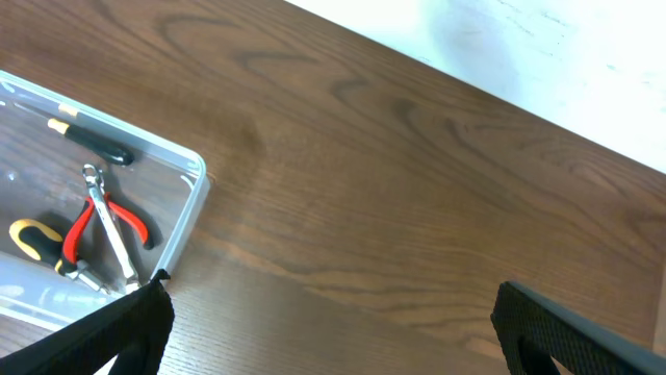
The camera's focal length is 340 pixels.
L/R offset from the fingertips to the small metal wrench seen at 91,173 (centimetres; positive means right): -28.6
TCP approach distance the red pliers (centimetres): 22.1
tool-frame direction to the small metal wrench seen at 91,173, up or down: down
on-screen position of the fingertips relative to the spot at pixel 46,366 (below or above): above
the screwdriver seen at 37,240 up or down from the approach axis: down
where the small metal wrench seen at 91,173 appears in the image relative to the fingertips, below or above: above
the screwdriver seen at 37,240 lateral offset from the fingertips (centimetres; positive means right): -30.7
